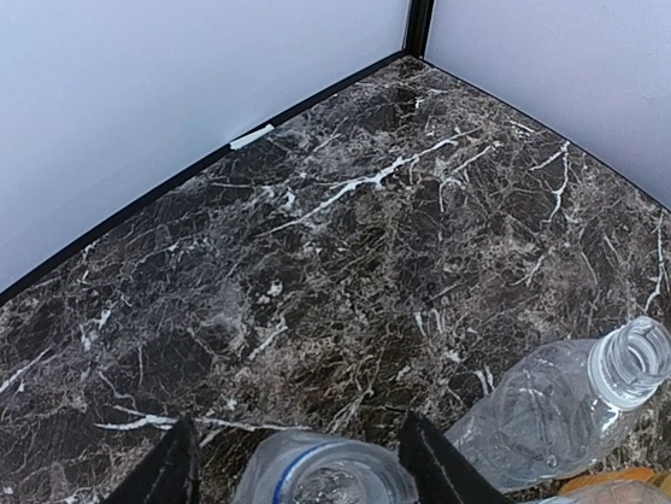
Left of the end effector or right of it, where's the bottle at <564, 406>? Right
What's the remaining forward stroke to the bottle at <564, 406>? 2.5 cm
